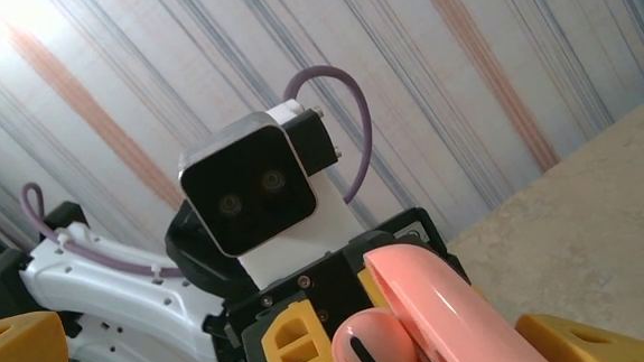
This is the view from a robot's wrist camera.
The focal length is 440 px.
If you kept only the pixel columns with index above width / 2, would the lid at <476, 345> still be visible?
Yes
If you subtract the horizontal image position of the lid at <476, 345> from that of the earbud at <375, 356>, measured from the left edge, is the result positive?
No
